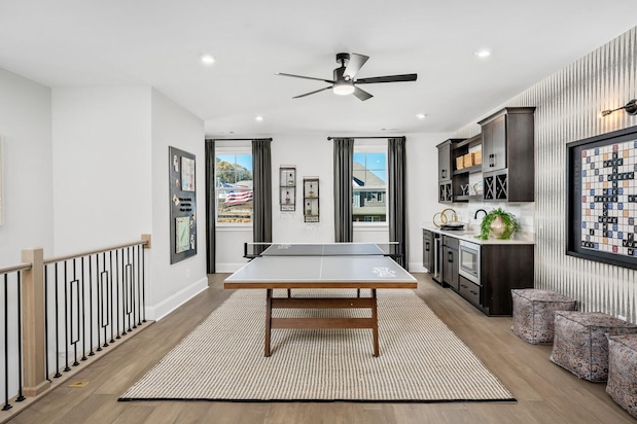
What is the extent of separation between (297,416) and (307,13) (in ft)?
8.82

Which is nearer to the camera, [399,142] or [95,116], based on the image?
[95,116]

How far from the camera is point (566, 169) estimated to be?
142 inches

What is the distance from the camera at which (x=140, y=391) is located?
2.61 m

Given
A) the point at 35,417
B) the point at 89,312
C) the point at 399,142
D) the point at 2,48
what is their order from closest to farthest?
the point at 35,417
the point at 2,48
the point at 89,312
the point at 399,142

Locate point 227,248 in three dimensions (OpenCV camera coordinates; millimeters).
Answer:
(-1774, 714, 7247)

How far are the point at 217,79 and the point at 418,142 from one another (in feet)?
14.4

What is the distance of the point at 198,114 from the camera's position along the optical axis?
547cm

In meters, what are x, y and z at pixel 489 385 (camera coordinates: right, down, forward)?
(1.23, 1.24, 2.66)

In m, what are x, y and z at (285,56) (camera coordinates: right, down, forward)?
(-0.30, -1.42, 3.35)

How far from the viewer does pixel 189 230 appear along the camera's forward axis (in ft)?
17.1

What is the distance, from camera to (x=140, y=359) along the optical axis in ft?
10.5

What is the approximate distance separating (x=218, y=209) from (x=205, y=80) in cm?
369

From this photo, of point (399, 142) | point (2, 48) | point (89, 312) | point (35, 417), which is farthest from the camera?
point (399, 142)

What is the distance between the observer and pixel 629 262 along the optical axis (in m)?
2.90

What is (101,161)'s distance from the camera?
4.23 meters

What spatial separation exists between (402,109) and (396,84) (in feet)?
3.84

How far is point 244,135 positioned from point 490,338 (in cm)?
537

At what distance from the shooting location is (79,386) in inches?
108

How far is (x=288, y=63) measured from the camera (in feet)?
11.5

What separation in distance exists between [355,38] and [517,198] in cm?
272

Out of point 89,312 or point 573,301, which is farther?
point 89,312

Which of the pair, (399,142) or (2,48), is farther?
(399,142)
